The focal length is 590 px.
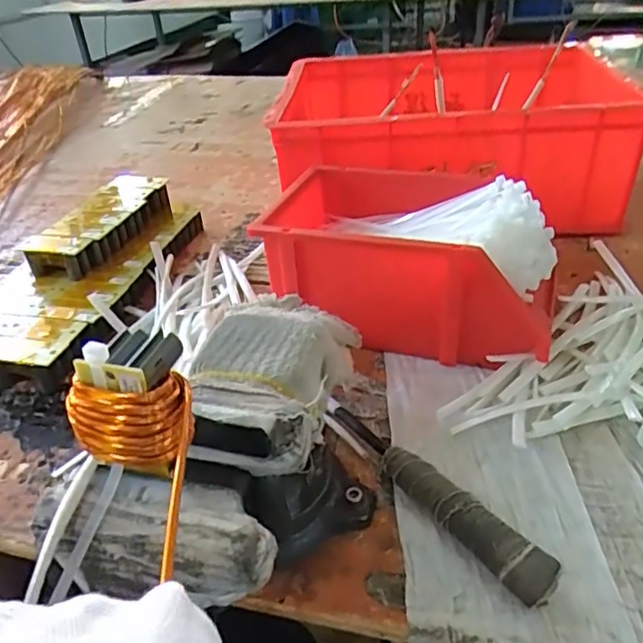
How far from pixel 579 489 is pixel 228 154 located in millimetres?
801

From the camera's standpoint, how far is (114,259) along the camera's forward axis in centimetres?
62.9

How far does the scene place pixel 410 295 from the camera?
18.85 inches

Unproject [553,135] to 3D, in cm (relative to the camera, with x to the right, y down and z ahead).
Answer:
(24.4, -19.5, 62.5)

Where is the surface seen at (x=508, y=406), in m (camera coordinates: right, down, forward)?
(0.141, 0.064, 0.446)

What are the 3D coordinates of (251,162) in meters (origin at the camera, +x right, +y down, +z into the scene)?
(-0.114, -0.256, 0.959)

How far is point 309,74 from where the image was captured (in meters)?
0.860

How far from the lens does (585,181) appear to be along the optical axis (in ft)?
2.135

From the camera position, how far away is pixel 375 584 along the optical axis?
1.162 ft

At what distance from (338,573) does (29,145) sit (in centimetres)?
98.9

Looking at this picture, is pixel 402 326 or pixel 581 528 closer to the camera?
pixel 581 528

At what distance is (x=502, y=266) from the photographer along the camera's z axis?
0.463 m

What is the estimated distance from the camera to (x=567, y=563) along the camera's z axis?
0.351m

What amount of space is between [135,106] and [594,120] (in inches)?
38.47

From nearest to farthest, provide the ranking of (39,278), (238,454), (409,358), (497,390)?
(238,454) → (497,390) → (409,358) → (39,278)

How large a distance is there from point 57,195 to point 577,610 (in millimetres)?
848

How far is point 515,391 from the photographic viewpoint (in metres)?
0.457

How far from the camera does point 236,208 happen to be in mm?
822

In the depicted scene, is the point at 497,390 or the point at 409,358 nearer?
the point at 497,390

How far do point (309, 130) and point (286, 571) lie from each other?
0.449m

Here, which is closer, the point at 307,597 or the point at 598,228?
the point at 307,597

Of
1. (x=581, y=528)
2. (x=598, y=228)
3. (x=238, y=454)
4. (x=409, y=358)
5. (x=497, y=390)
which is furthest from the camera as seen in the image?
(x=598, y=228)
